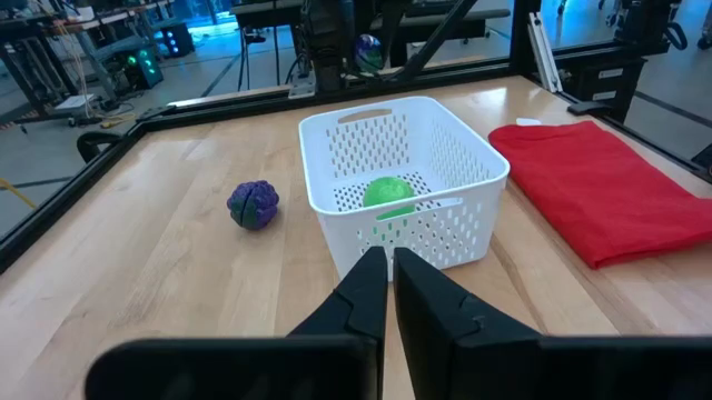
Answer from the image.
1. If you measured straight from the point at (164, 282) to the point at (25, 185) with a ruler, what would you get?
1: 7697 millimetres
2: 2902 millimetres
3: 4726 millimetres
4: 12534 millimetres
2
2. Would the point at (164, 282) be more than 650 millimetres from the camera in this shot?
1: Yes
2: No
2
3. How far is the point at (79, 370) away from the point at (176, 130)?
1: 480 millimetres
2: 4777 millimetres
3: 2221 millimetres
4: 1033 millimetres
1
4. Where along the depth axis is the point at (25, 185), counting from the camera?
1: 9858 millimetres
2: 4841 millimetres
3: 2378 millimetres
3
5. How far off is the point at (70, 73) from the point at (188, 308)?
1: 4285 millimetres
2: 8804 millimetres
1
